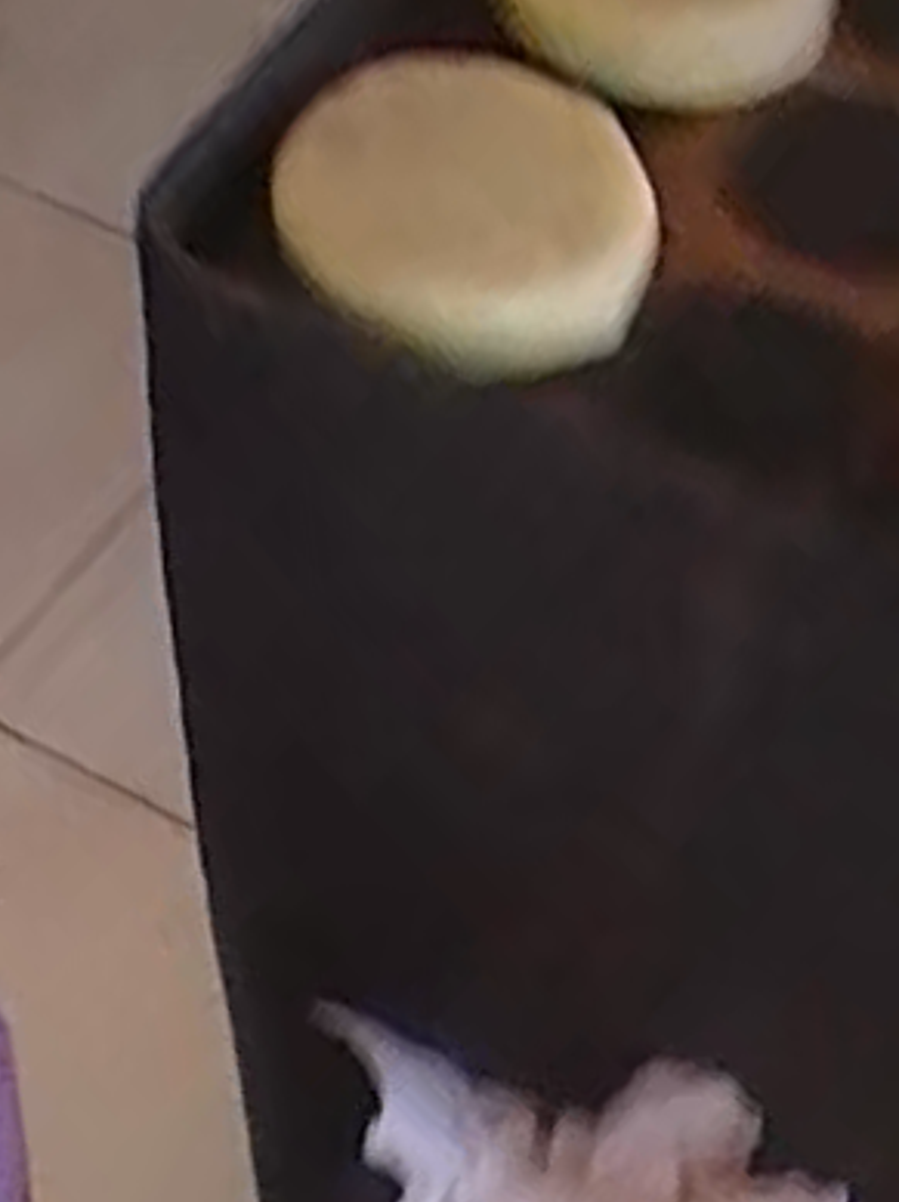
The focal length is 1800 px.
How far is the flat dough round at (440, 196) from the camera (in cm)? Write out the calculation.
Opposite edges: (271, 213), (658, 213)
Real size ≈ 9.8 cm
Apparent size = 658 - 271 = 387 px
Distance from the camera = focal length × real size / apparent size = 1800 × 9.8 / 387 = 45.6 cm
